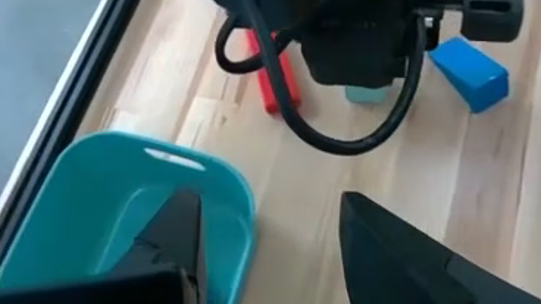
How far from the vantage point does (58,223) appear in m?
0.337

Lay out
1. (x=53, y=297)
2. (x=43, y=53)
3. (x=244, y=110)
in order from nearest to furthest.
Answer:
(x=53, y=297), (x=244, y=110), (x=43, y=53)

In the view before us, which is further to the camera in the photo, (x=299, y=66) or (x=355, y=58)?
(x=299, y=66)

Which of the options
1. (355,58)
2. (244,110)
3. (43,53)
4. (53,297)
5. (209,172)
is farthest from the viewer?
(43,53)

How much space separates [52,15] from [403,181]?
1.660 metres

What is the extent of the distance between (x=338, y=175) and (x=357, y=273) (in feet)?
0.912

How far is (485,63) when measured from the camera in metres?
0.357

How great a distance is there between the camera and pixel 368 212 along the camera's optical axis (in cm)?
9.3

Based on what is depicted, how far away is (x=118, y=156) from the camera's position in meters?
0.348

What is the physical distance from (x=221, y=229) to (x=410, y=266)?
11.97 inches

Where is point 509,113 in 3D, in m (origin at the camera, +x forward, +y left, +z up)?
(0.360, -0.181, 0.029)

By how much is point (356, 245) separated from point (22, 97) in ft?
5.596

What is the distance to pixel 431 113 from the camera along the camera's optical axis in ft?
1.221

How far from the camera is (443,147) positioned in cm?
36.1

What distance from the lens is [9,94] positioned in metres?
1.578

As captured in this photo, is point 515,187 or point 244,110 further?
point 244,110

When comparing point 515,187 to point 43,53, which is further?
point 43,53

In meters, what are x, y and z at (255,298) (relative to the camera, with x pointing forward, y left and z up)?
(0.348, 0.011, -0.106)

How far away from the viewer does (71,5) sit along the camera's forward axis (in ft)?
5.478

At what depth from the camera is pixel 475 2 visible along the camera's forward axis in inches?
10.56

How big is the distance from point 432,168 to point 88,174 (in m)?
0.255

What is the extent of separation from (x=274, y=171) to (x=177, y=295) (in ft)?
1.113

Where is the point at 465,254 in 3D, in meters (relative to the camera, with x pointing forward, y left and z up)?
(0.331, -0.134, -0.071)
